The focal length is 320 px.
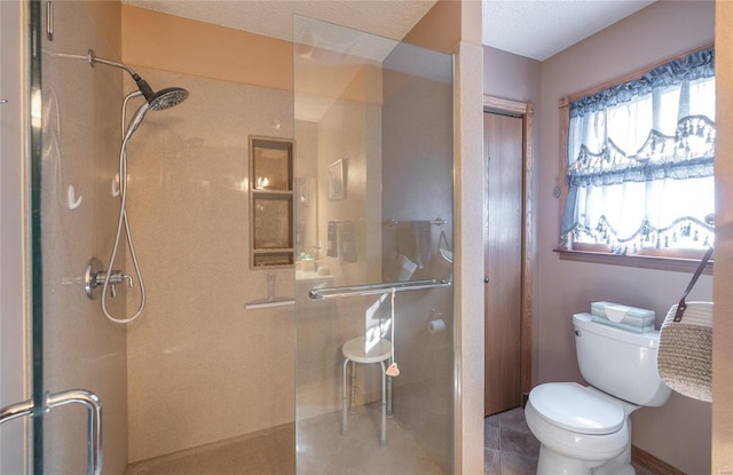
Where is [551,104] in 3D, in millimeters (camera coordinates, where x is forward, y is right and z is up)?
(2221, 1297, 932)

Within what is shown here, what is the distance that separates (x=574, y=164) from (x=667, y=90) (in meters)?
0.54

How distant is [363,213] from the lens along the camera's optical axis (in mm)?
1550

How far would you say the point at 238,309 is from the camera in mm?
1941

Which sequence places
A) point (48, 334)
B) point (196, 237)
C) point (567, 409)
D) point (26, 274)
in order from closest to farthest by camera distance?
1. point (48, 334)
2. point (26, 274)
3. point (567, 409)
4. point (196, 237)

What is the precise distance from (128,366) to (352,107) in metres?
1.81

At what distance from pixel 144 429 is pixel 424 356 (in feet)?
5.22

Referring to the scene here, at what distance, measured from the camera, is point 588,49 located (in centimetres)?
200

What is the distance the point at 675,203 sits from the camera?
63.1 inches

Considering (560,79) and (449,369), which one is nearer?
(449,369)

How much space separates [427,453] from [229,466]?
3.57 feet

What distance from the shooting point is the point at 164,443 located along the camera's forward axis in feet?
5.86

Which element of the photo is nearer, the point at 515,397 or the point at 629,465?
the point at 629,465

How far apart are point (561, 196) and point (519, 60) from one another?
100 centimetres

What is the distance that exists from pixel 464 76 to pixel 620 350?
1565 millimetres

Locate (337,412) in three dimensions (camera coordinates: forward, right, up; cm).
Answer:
(151, -14, -83)

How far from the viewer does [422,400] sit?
1671mm

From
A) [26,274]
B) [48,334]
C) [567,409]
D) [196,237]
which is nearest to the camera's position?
[48,334]

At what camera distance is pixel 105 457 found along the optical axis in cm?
139

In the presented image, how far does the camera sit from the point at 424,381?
1.67 m

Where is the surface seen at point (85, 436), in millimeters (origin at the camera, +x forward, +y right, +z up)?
(1195, -1061, -752)

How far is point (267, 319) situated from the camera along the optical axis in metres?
2.01

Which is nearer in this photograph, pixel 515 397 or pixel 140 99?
pixel 140 99
